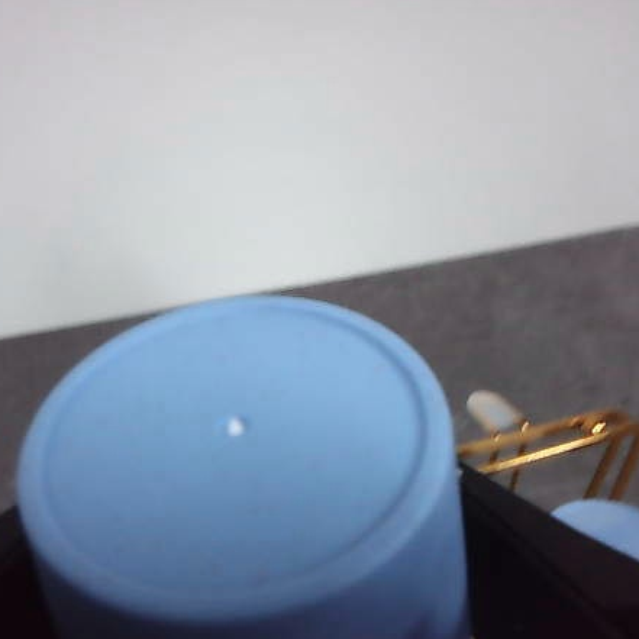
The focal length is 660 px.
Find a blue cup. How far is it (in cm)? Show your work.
Location: (236, 481)
Edge pixels: (19, 502), (457, 489)
Size in the image = √((457 - 19)² + (502 - 489)²) = 438 px
Actual size ≈ 5.5 cm
Distance = focal length × actual size / size in the image = 660 × 5.5 / 438 = 8.3 cm
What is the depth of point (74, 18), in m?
0.530
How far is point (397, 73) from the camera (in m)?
0.641
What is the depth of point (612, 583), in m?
0.083
